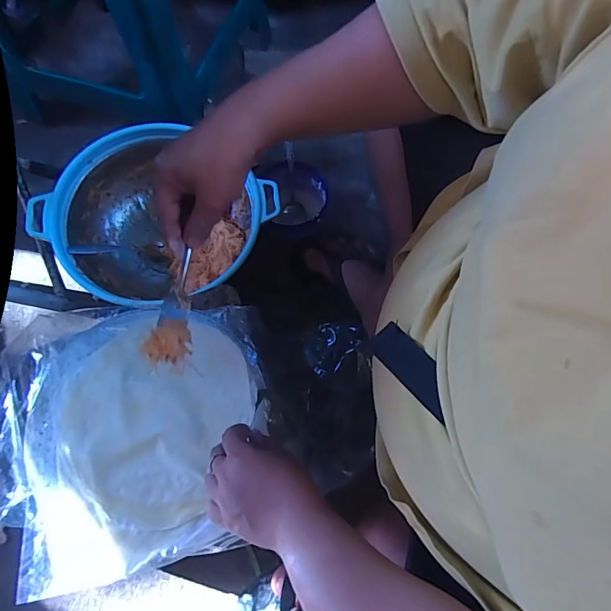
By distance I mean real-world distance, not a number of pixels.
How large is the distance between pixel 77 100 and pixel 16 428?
0.503 metres

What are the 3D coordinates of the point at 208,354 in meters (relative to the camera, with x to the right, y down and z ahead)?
(-0.103, 0.052, 0.457)

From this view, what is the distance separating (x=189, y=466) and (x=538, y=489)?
0.356 m

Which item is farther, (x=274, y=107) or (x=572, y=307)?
(x=274, y=107)

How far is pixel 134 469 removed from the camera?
0.423m

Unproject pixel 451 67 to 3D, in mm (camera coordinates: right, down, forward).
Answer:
(100, -163, 295)

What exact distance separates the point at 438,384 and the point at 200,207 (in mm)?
210

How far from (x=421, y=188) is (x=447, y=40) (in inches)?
5.82

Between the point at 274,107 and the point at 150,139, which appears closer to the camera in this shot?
the point at 274,107

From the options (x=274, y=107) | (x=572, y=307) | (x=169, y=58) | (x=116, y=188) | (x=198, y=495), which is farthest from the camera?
(x=116, y=188)

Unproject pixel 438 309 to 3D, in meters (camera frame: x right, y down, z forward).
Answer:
(0.084, 0.003, 0.271)

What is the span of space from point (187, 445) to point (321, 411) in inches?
6.53

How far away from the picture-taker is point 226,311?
0.480 meters

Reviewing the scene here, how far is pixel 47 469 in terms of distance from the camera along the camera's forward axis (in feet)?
1.415

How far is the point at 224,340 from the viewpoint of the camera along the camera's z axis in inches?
18.10

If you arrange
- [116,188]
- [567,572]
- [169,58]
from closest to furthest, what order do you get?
[567,572], [169,58], [116,188]

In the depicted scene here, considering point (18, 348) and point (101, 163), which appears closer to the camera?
point (18, 348)

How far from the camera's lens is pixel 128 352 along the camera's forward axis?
46.4 cm

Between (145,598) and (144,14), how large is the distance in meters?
0.698

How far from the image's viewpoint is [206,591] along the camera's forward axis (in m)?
0.520

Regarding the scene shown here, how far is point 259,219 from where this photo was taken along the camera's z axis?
22.13 inches

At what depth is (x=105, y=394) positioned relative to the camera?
44.8 cm

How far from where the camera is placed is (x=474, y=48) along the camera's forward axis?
28.2 cm
